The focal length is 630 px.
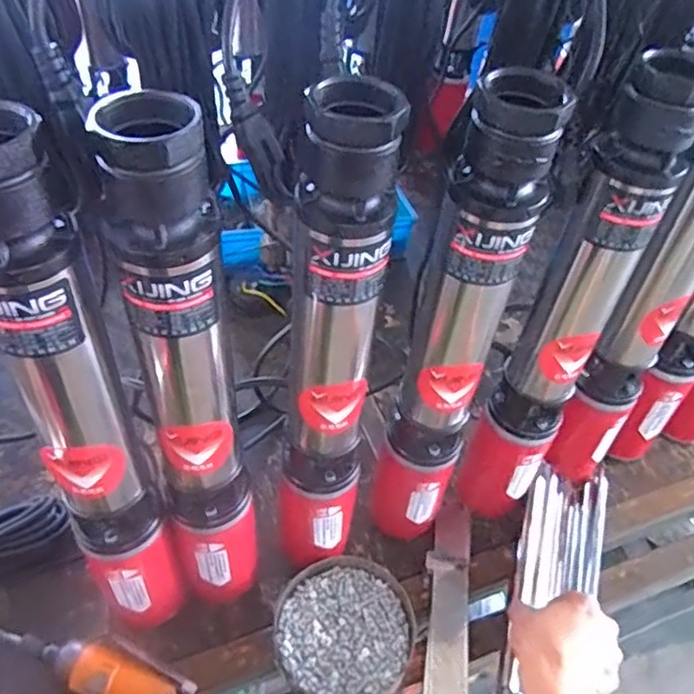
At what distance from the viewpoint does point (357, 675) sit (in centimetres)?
61.9

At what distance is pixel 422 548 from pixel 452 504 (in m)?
0.06

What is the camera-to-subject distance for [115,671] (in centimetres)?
58.7

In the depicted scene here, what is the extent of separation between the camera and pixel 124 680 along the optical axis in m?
0.59

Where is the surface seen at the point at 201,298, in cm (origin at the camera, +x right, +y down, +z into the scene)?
(-8.5, -2.8, 36.7)

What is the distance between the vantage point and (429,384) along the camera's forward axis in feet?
1.73

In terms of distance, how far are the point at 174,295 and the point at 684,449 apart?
30.64 inches

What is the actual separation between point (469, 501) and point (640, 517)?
22.4 cm

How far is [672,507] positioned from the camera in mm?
807

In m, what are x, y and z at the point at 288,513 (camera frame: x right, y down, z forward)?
(-0.067, 0.188, 0.723)

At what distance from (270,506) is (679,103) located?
22.68 inches

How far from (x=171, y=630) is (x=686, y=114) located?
2.096 feet

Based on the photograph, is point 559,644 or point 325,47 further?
point 559,644

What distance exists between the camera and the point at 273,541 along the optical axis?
2.340 feet

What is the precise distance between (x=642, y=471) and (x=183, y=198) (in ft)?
2.44

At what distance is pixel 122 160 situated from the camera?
299 mm

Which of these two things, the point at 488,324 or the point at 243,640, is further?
the point at 243,640

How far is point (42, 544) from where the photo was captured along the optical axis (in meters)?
0.67

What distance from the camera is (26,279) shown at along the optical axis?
323 millimetres

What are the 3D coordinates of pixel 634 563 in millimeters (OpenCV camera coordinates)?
(337, 253, 752)

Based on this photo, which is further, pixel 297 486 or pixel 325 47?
pixel 297 486

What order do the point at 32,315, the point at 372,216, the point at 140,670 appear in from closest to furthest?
1. the point at 32,315
2. the point at 372,216
3. the point at 140,670

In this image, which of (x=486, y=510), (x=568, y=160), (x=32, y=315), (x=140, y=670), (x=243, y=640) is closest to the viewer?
(x=32, y=315)
